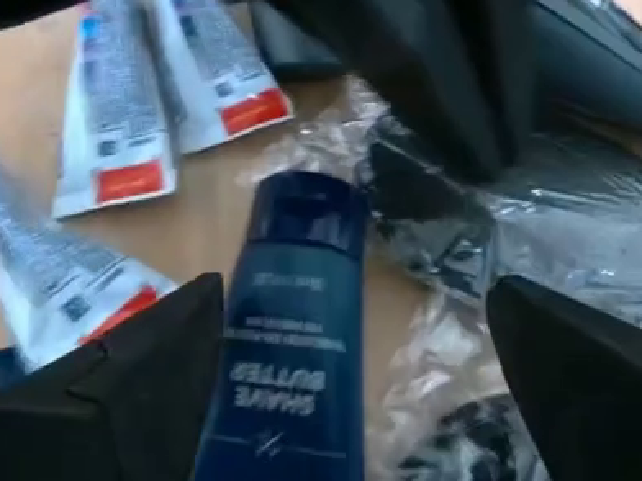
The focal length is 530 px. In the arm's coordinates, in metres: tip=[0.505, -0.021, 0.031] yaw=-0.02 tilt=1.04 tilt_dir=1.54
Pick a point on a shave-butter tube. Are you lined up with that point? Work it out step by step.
Shave-butter tube: pixel (280, 334)
Going straight down, the gripper lands at: (350, 296)
Offset right in the picture ~ -0.014 m
Offset up in the picture ~ -0.009 m
Picture right, in the arm's axes = (cos(yaw), sin(yaw)) = (cos(-0.02), sin(-0.02)) = (1.000, -0.020)
Picture up, in the arm's axes = (-sin(yaw), cos(yaw)) = (0.020, 1.000)
Move = offset right * picture right + offset up * picture up = -0.014 * (1.000, -0.020) + (-0.009) * (0.020, 1.000) = (-0.014, -0.009) m
New position = tip + move = (0.505, -0.021) + (-0.014, -0.009) = (0.491, -0.030) m
Length of the move = sqrt((-0.014)**2 + (-0.009)**2) = 0.017 m
Lined up (within 0.02 m)? 0.017 < 0.02, so yes
